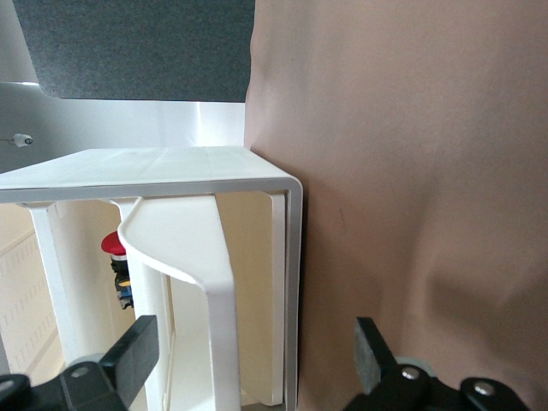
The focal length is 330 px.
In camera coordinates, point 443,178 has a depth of 13.3 cm.
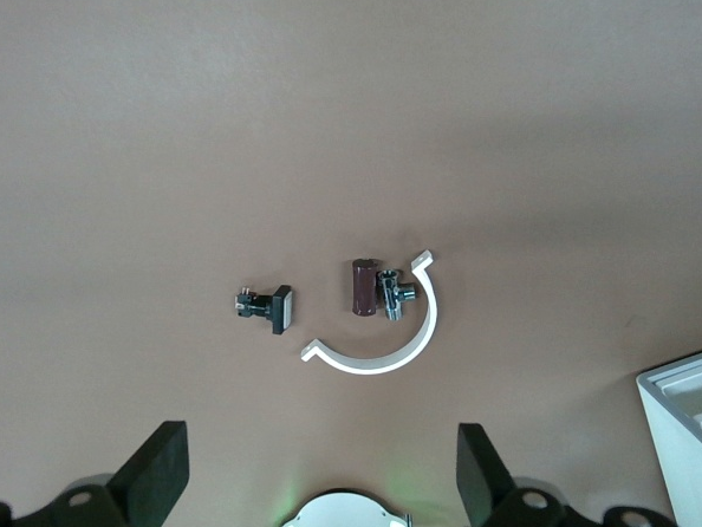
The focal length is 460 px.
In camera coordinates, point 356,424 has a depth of 61.3 cm.
